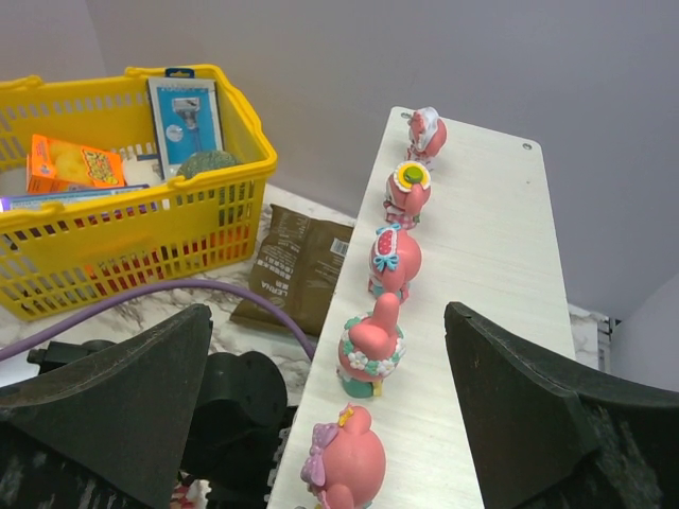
Input: From this vantage point, how far off is the spot at pixel x=497, y=333? Tell me briefly.
Output: Looks like 10.7 cm.
Input: Tell me how far into the scene the spot at pixel x=93, y=257 sits, measured from the camera. Tell me briefly.
Output: 59.3 cm from the camera.
Input: Let me know the depth of the spot at pixel x=596, y=127. Tell me briefly.
Output: Estimated at 61.7 cm.
Input: Tell me how far into the scene the spot at pixel x=225, y=234 sits, measured from the camera. Answer in a sentence.
Output: I'd estimate 69.9 cm.
Input: Measure how far the spot at pixel x=225, y=234 and the spot at pixel x=27, y=117 are from each other. Tell me briefly.
Output: roughly 37.4 cm
Input: Distance of the spot at pixel x=596, y=127 relative to the spot at pixel x=354, y=153? Answer in a sentence.
Output: My estimate is 40.6 cm.
